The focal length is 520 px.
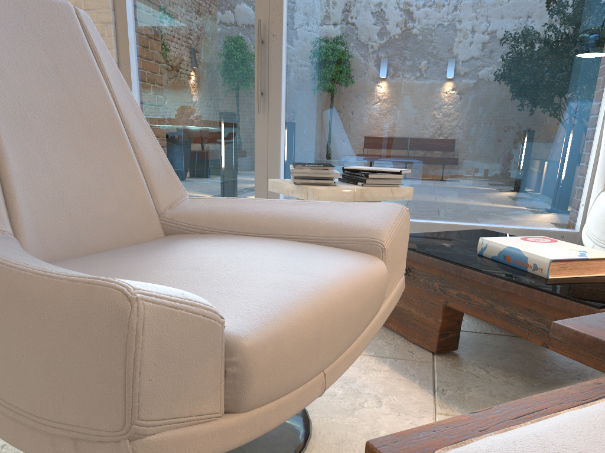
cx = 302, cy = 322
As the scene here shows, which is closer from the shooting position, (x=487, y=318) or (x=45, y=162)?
(x=45, y=162)

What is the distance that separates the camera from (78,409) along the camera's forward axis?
24.8 inches

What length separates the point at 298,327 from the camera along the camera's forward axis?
0.88 meters

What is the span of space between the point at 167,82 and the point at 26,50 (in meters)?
2.37

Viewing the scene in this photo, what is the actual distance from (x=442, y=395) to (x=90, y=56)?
1.31 m

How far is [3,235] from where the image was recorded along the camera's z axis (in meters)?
1.03

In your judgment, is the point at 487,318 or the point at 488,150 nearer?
the point at 487,318

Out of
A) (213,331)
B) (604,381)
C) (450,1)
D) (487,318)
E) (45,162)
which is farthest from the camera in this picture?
(450,1)

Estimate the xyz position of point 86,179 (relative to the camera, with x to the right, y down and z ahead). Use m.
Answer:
(-0.53, -0.35, 1.26)

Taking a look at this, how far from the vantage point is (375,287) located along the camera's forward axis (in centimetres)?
116

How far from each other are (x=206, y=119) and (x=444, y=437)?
3218 millimetres

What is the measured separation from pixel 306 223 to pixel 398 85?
6.95ft

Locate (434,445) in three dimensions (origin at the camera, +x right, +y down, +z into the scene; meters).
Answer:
(0.15, 0.14, 0.59)

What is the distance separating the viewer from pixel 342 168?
2383 millimetres

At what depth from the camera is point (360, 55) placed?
3.04 metres

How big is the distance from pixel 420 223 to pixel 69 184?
7.83 ft

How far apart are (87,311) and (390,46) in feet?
9.78

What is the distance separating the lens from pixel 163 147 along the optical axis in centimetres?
349

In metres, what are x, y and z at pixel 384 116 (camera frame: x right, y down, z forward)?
(0.50, -1.25, 3.12)

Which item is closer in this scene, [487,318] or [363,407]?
[363,407]

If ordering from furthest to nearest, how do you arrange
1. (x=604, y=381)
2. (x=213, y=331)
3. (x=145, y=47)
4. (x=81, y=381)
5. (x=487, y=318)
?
(x=145, y=47) → (x=487, y=318) → (x=604, y=381) → (x=213, y=331) → (x=81, y=381)

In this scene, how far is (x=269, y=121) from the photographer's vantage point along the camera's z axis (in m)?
3.22

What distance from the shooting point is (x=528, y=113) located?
116 inches
